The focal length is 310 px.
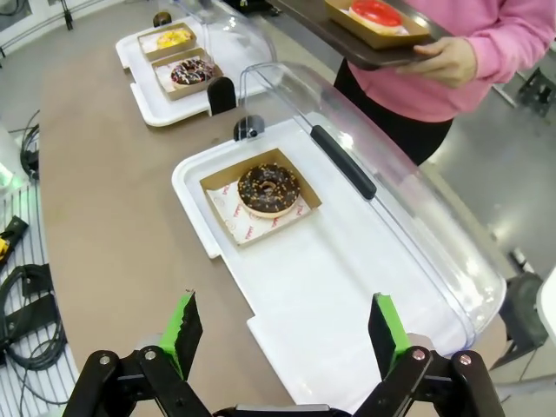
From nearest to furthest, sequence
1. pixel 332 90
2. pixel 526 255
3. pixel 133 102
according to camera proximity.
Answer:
pixel 332 90, pixel 133 102, pixel 526 255

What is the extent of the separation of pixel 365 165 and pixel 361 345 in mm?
238

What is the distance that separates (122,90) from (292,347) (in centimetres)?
65.3

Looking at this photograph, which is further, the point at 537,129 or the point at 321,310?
the point at 537,129

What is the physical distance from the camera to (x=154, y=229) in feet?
1.521

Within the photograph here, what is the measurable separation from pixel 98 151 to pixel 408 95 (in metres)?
0.677

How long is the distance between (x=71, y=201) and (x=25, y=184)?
36.8 cm

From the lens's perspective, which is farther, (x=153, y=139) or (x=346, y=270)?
(x=153, y=139)

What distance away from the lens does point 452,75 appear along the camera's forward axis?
38.3 cm

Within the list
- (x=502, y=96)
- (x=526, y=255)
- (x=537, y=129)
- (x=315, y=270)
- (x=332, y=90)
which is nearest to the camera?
(x=332, y=90)

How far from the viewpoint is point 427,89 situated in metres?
0.602

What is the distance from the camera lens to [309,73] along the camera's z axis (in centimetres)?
41.2

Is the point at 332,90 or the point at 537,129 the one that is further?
the point at 537,129

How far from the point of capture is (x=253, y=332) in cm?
37.5

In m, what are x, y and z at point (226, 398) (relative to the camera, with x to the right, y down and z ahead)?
(-0.066, 0.230, 0.348)

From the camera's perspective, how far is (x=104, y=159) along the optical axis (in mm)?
533

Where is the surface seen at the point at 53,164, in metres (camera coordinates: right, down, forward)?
(-0.459, -0.104, 0.523)

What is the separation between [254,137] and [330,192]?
0.157 metres

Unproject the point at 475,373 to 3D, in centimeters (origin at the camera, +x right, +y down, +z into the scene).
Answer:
(6.1, 4.8, 7.5)

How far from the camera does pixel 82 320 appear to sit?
382 mm

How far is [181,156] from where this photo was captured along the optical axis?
0.540 meters

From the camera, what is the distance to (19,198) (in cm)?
64.5

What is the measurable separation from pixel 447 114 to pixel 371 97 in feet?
0.645
